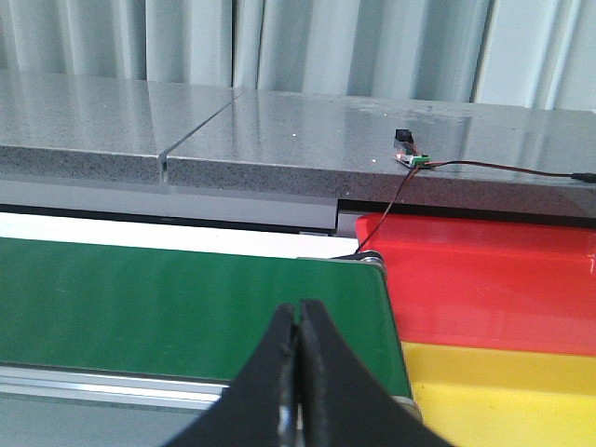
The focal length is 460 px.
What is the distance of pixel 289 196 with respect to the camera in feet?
1.923

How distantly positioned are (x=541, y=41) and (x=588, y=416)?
0.976 m

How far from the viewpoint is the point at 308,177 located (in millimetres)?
562

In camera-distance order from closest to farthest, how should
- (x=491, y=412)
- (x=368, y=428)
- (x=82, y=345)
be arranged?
(x=368, y=428) → (x=82, y=345) → (x=491, y=412)

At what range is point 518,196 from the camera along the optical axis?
1.822 ft

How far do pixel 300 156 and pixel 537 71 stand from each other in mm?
794

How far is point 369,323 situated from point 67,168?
448 mm

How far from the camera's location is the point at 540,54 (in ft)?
3.533

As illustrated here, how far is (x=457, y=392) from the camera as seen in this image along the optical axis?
35.8 centimetres

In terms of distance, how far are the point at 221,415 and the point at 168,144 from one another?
0.581m

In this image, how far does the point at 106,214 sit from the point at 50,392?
37.8cm

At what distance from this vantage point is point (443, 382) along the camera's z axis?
1.193 ft

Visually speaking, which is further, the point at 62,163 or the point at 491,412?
the point at 62,163

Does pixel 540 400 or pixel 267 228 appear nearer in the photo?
pixel 540 400

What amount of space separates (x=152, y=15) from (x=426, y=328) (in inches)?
40.20

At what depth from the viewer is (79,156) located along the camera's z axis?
574 millimetres

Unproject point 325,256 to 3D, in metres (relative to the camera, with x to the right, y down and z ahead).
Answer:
(0.036, 0.053, 0.551)

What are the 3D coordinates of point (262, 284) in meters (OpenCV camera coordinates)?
(-0.026, 0.056, 0.359)

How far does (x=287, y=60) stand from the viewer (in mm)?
1164

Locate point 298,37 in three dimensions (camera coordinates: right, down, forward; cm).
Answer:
(0.8, -43.6, 115.0)

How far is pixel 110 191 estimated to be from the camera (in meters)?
0.600

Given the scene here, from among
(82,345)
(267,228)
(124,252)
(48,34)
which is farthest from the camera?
(48,34)

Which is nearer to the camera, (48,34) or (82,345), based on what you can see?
(82,345)
